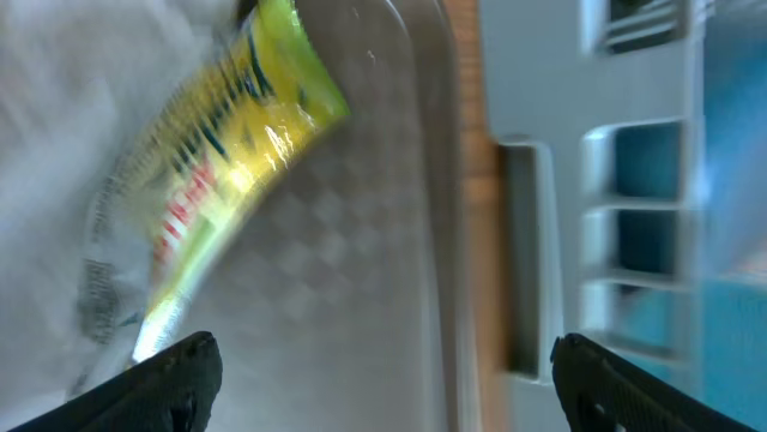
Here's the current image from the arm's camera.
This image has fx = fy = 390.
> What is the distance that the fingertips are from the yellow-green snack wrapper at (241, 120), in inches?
3.0 in away.
